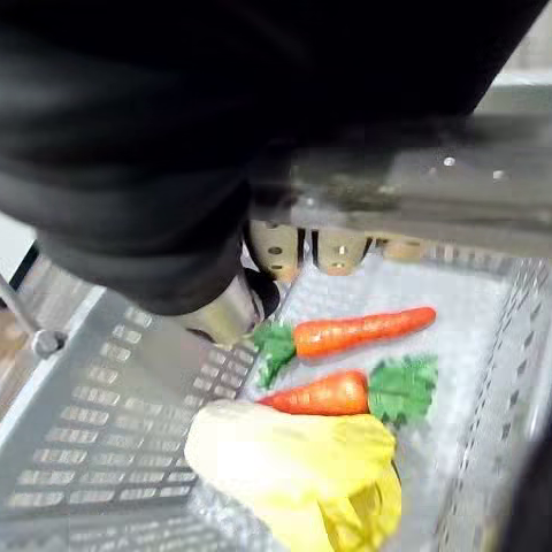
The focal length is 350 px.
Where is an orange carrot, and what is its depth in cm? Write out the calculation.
Pixel: (338, 393)
Opposite edges: (263, 398), (365, 391)
Size in pixels = √((365 − 263)² + (398 − 391)²) = 102 px
Actual size ≈ 9.9 cm
Distance = focal length × actual size / size in pixels = 350 × 9.9 / 102 = 34.0 cm
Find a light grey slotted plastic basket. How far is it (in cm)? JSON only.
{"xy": [82, 470], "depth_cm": 25.6}
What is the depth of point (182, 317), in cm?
9.1
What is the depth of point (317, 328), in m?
0.356
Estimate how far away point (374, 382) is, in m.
0.328
